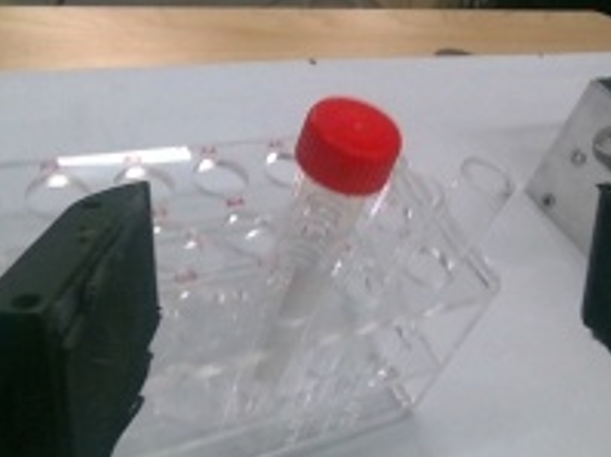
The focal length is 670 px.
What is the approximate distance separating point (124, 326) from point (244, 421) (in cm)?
13.7

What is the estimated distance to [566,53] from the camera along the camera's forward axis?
0.52m

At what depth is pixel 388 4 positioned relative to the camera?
204.5 cm

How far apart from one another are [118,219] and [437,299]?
0.414 ft

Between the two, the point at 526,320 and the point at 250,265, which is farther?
the point at 526,320

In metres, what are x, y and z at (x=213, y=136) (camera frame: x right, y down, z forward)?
(-0.046, -0.046, 0.333)

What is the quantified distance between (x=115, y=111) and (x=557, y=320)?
0.23 metres

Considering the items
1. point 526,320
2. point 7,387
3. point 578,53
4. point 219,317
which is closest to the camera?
point 7,387

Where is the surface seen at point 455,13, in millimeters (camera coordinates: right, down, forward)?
(130, -186, 572)

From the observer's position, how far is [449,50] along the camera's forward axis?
51.5cm

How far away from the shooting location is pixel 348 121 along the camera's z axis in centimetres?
13.9

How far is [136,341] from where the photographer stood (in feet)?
0.28

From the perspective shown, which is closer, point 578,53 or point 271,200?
point 271,200

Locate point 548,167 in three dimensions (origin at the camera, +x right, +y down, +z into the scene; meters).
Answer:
(0.127, -0.032, 0.350)

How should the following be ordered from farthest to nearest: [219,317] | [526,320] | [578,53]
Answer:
[578,53] > [526,320] > [219,317]

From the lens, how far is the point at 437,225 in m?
0.21

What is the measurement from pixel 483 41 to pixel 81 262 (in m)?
0.52

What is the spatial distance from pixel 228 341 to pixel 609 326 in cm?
9.4

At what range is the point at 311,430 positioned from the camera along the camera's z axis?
0.23m

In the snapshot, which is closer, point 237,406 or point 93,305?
point 93,305

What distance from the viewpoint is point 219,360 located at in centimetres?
16.1

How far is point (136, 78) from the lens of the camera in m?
0.35

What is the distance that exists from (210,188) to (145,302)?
113 millimetres
